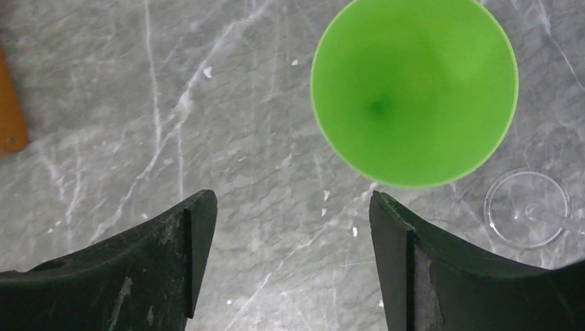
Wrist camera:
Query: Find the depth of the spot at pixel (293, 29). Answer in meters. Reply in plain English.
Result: The z-distance from the camera to the spot at pixel (293, 29) is 0.310 m.
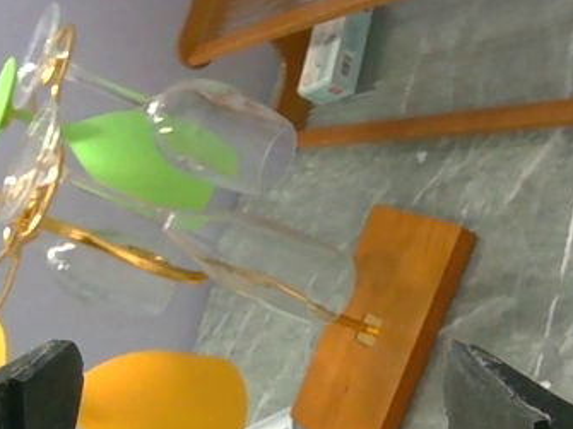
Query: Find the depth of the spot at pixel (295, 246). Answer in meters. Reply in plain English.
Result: The z-distance from the camera to the spot at pixel (295, 246) is 0.500 m.
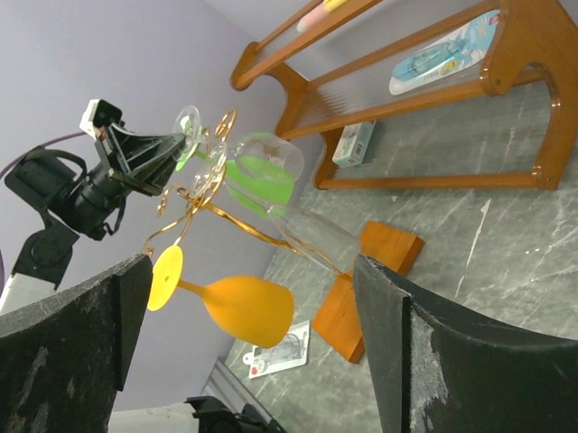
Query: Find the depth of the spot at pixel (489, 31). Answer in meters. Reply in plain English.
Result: The z-distance from the camera to the spot at pixel (489, 31) is 0.457 m.
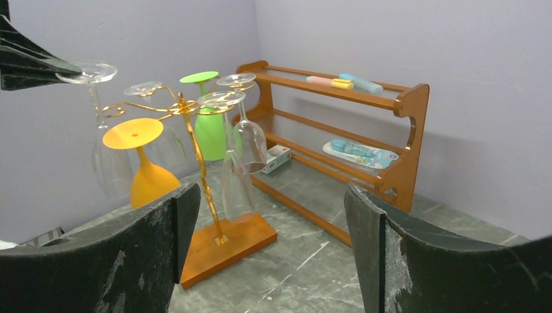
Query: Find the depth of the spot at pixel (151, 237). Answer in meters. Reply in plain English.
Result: The z-distance from the camera to the spot at pixel (151, 237) is 0.097 m.
